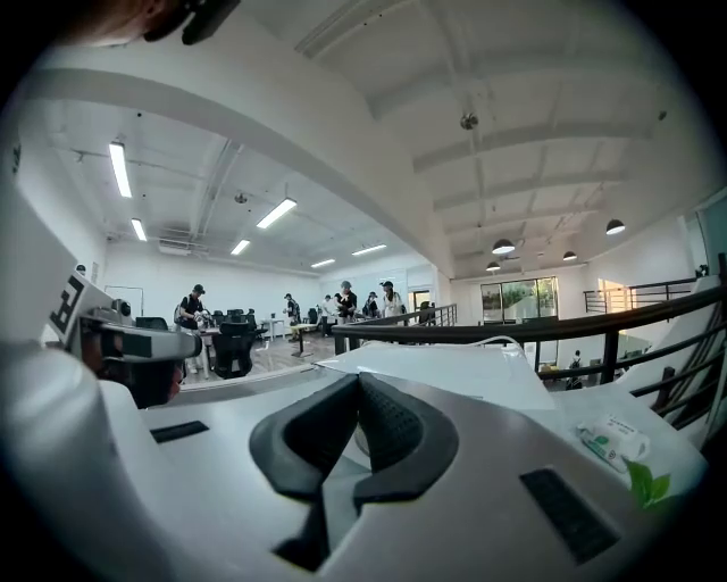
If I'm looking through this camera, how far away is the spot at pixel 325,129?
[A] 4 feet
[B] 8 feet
A
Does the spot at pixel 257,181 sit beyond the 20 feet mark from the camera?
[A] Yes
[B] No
B
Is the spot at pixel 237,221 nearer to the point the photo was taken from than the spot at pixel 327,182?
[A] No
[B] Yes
A
